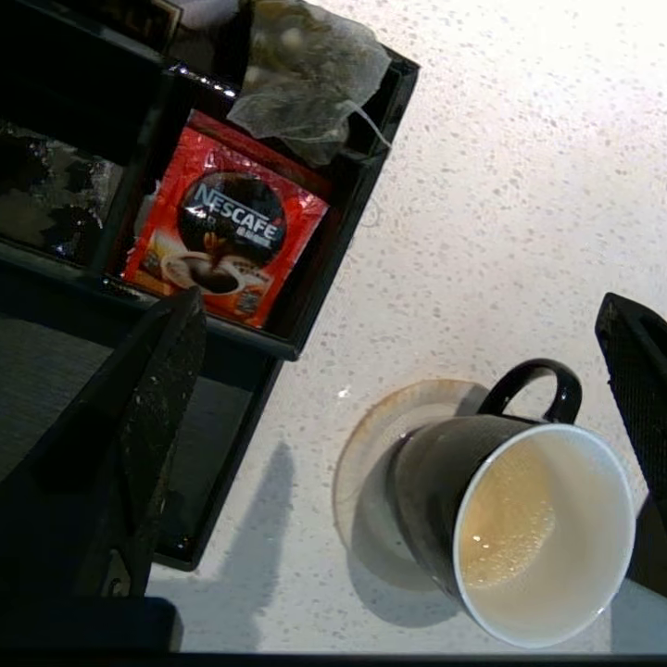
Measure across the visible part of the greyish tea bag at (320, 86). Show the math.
Actual span: about 4.3 cm
Edges: (250, 54), (361, 106)
Apparent span = sqrt((361 - 250)^2 + (106 - 54)^2) = 123 px
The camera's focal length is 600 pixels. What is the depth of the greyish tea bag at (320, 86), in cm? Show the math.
Depth = focal length * actual span / apparent span = 600 * 4.3 / 123 = 21.0 cm
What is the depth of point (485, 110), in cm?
34.7
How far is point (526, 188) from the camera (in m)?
0.359
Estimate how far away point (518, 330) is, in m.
0.360
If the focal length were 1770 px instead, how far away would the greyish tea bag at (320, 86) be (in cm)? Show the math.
Depth = focal length * actual span / apparent span = 1770 * 4.3 / 123 = 61.9 cm
